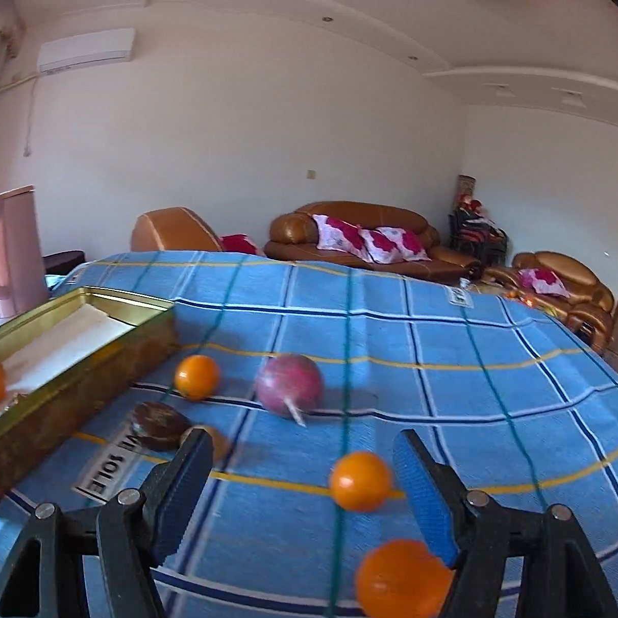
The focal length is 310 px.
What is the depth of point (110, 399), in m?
0.24
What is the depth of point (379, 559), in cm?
11.5
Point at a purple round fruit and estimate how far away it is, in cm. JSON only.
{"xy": [290, 391], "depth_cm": 21.8}
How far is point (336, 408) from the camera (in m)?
0.25
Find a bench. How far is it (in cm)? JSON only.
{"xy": [502, 357], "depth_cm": 30.7}
